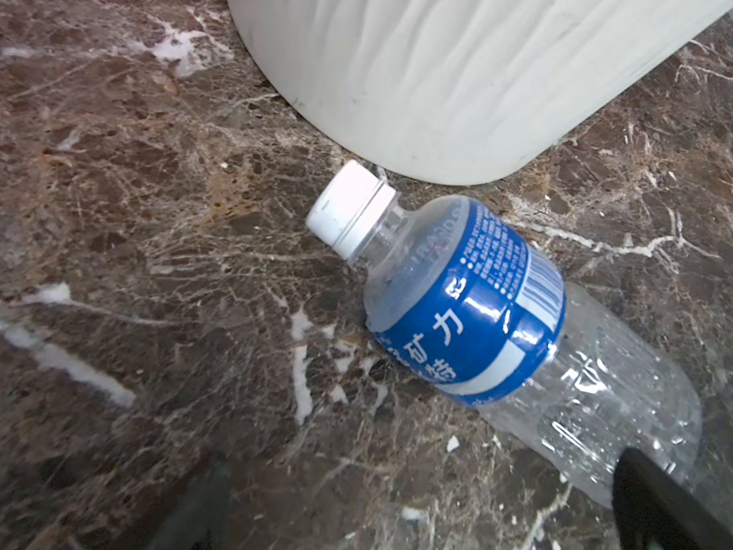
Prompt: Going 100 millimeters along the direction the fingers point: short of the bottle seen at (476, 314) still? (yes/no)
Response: no

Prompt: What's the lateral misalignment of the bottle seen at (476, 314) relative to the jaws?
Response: I need to move sideways to line up with the bottle seen at (476, 314), and the move is 2.0 centimeters right.

